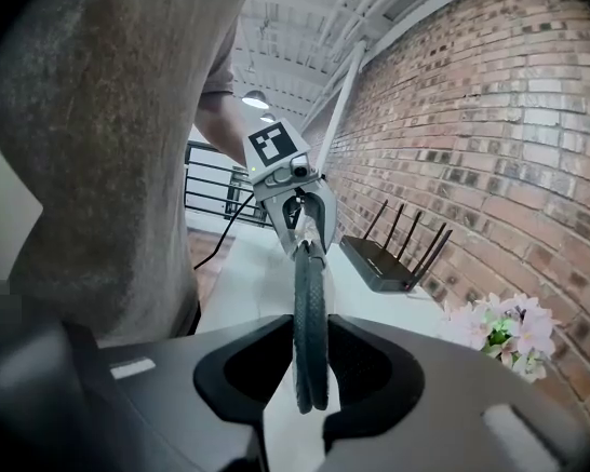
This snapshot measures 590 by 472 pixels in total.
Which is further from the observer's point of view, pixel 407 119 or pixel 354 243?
pixel 407 119

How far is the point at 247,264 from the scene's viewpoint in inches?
14.15

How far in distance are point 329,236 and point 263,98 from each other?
10.518ft

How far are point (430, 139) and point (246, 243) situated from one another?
808 millimetres

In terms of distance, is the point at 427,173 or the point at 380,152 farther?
the point at 380,152

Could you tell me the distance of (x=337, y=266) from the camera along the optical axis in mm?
453

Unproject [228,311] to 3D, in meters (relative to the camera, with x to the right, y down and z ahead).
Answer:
(-0.106, 0.118, 0.237)

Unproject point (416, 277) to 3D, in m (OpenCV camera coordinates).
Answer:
(0.322, 0.112, 0.360)

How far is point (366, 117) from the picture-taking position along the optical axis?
41.32 inches

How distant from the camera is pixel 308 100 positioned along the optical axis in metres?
3.758

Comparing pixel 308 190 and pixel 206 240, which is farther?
pixel 206 240

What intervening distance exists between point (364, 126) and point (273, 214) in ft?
4.266

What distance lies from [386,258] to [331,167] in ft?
4.697

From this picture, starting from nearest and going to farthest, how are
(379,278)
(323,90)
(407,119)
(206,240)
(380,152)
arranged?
(379,278) → (407,119) → (380,152) → (206,240) → (323,90)

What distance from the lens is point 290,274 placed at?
1.203ft

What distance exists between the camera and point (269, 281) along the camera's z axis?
32.9 centimetres

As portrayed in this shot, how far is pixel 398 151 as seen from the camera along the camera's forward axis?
68.2 cm

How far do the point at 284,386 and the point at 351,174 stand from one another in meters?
1.278

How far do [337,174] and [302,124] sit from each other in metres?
3.780

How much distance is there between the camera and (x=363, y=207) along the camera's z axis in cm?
92.2

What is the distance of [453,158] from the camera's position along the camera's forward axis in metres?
0.385

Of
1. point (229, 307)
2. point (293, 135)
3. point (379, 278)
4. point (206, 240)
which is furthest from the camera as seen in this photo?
point (206, 240)

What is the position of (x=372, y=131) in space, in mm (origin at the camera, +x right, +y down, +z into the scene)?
(530, -743, 952)
